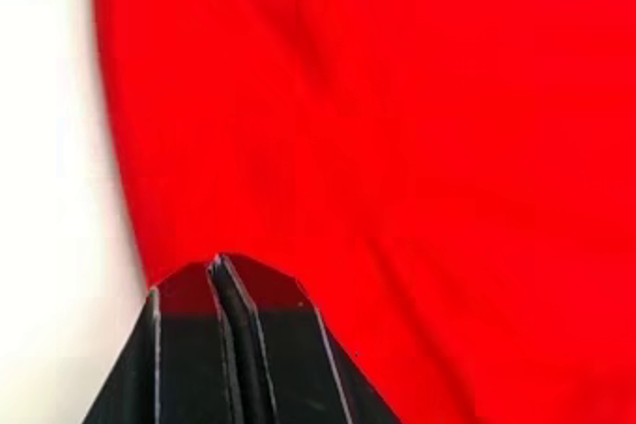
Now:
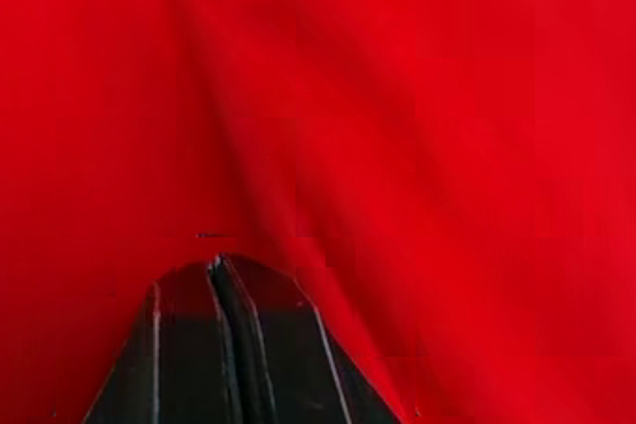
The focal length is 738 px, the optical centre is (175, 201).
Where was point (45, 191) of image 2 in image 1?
hidden
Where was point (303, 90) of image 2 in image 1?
[549, 273]
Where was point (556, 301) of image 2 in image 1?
out of view
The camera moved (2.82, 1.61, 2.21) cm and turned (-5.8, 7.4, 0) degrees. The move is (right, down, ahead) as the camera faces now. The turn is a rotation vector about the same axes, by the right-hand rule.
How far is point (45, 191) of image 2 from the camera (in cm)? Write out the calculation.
Match in image 1: hidden, so can't triangulate
Depth ≈ 10.8 cm
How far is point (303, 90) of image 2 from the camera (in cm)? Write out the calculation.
Match in image 1: (549, 273)
Lens distortion: small
Corrected for the turn = (549, 273) rotated by (5.8, -7.4, 0) degrees = (435, 196)
Parallax in x = 435 - 303 = 132 px
Pixels from centre = 435 - 175 = 260 px
Depth = (focal length × move right - pixels from centre × move ahead) / parallax = (738 × 2.82 - 260 × 2.21) / 132 = (2081.16 - 574.6) / 132 = 1506.56 / 132 = 11.4 cm
